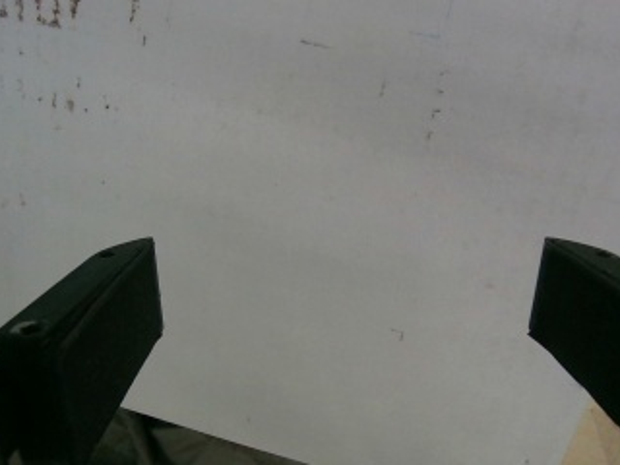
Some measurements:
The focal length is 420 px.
<question>The spot at (433,192) vs the spot at (64,363): is the first one nearer the camera? (yes/no)</question>
<answer>No.</answer>
<question>distance from the spot at (64,363) to the spot at (431,99)? I need it in inches. No need to be exact.</question>
<answer>7 in.</answer>
<question>which of the spot at (588,347) and the spot at (229,289) does the camera see from farther away</question>
<answer>The spot at (229,289).</answer>
<question>Distance, the spot at (597,309) to the spot at (179,57)? I need it in inches. No need to be exact.</question>
<answer>8 in.</answer>
<question>How far back from the lens is the spot at (597,309)? I need it in inches. No need to be exact.</question>
<answer>3 in.</answer>
<question>Please tell me the depth of the spot at (431,99) as seen from the camera. I need it in inches. No need to be exact.</question>
<answer>8 in.</answer>
